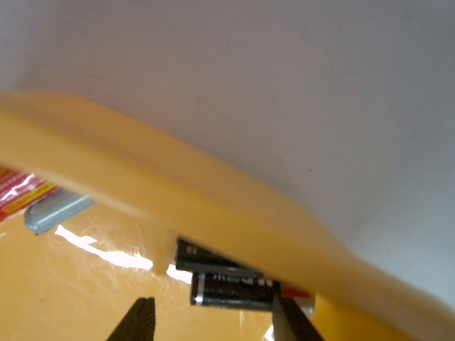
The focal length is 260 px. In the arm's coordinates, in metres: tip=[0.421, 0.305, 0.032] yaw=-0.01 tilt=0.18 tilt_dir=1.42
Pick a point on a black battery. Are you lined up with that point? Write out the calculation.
Black battery: at (231, 291)
Going straight down, the gripper lands at: (212, 311)
Gap right in the image: about 0.007 m
Gap up in the image: about 0.008 m
Image right, in the arm's axes = (cos(yaw), sin(yaw)) = (cos(-0.01), sin(-0.01)) = (1.000, -0.010)
Image up, in the arm's axes = (-sin(yaw), cos(yaw)) = (0.010, 1.000)
Move = gap right * image right + gap up * image up = 0.007 * (1.000, -0.010) + 0.008 * (0.010, 1.000) = (0.007, 0.008) m
Goal = tip + move = (0.421, 0.305) + (0.007, 0.008) = (0.428, 0.313) m
Distance to move = sqrt(0.007^2 + 0.008^2) = 0.011 m
Lined up (within 0.02 m)? 0.011 < 0.02, so yes
